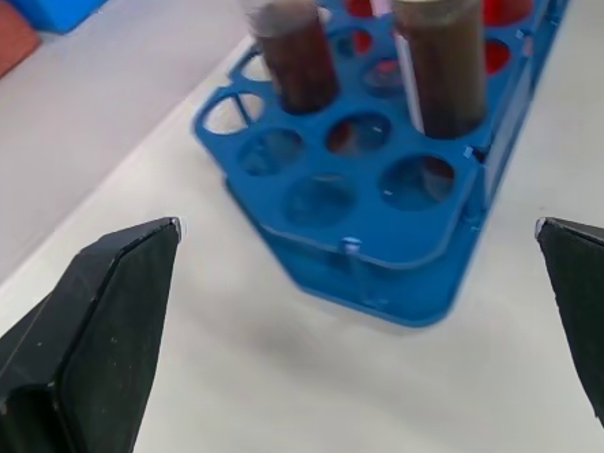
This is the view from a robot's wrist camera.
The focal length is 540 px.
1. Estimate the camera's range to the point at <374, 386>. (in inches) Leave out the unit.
7.7
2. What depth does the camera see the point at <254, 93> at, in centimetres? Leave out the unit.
24.2
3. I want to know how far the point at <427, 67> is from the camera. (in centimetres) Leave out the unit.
17.3
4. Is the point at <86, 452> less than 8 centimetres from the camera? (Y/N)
Y
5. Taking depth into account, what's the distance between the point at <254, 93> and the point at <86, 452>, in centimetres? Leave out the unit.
19.6
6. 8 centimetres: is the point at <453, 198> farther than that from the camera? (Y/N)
Y
